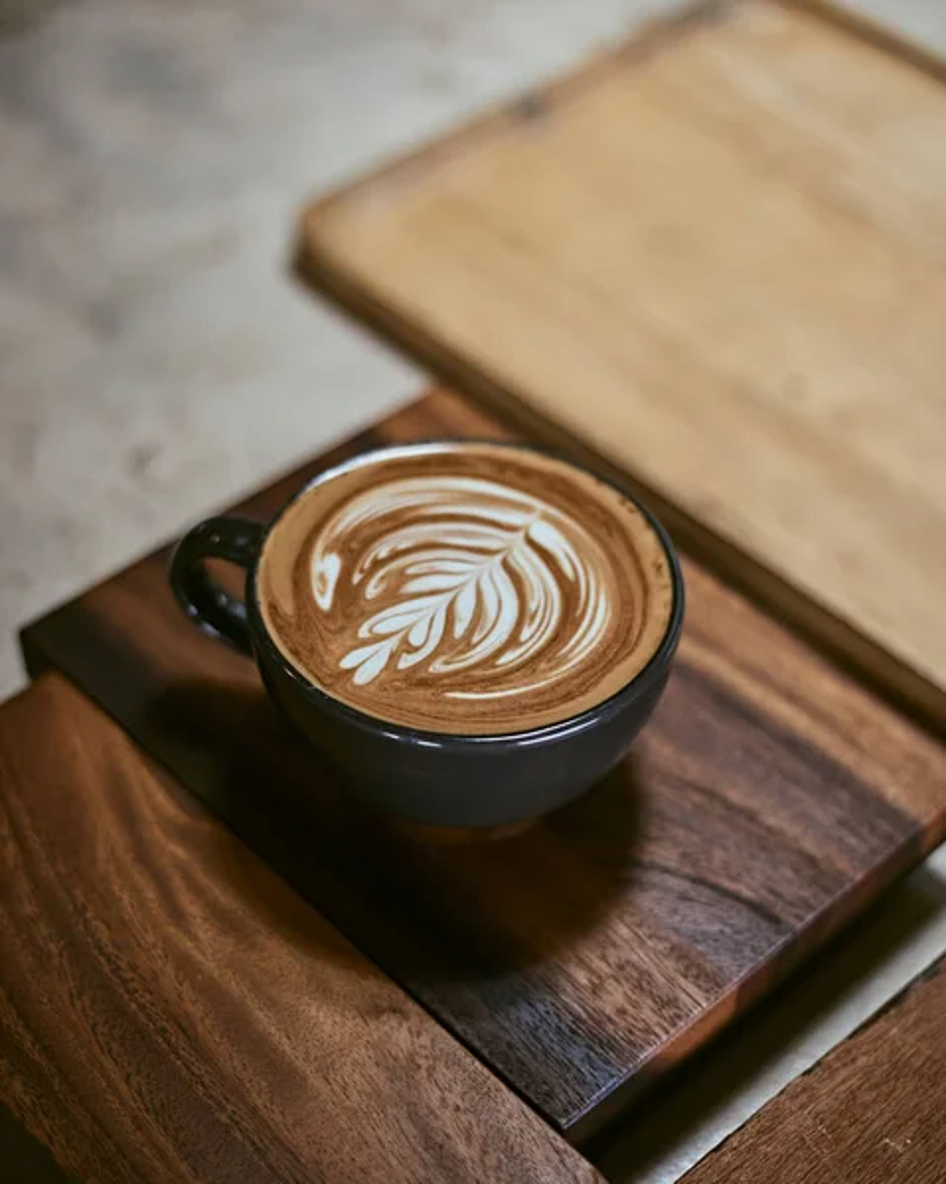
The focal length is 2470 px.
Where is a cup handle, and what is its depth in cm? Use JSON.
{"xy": [204, 587], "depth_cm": 64.1}
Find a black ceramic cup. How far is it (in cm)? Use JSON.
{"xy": [403, 748], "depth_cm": 57.9}
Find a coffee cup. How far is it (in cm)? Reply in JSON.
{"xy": [451, 622], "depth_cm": 61.0}
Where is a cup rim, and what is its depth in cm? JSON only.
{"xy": [461, 737], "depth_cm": 57.5}
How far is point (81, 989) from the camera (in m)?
0.596
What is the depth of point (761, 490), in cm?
77.5
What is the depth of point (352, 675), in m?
0.595
